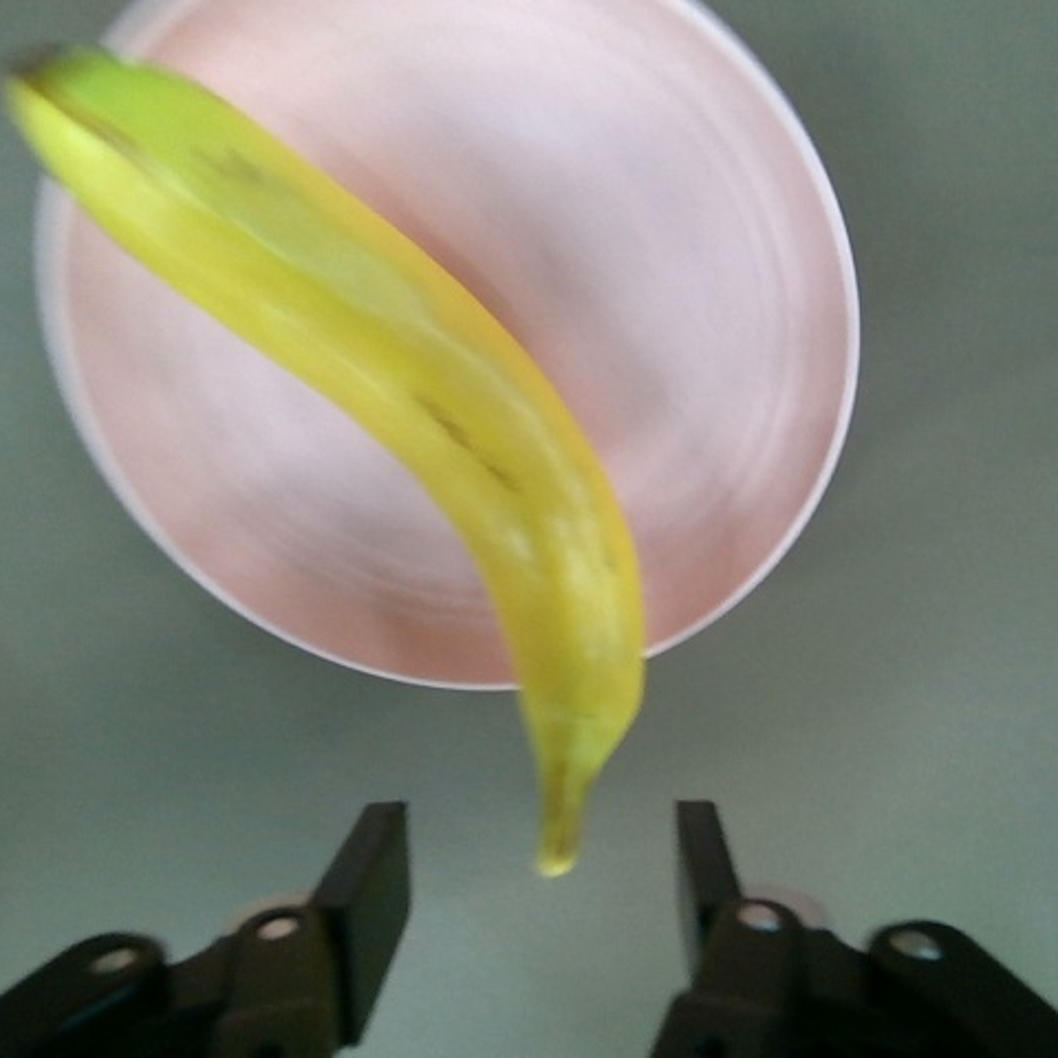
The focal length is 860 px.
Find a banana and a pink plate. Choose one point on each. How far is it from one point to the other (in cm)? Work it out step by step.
Banana: pixel (186, 181), depth ≈ 16.0 cm
Pink plate: pixel (598, 159), depth ≈ 20.2 cm
Difference in the image plane ≈ 8.1 cm
Depth difference = 20.2 - 16.0 = 4.2 cm
Distance = √(difference in the image plane² + depth difference²) = √(8.1² + 4.2²) = 9.1 cm
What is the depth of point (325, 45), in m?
0.187
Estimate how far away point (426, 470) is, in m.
0.202
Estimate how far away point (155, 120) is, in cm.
15.8
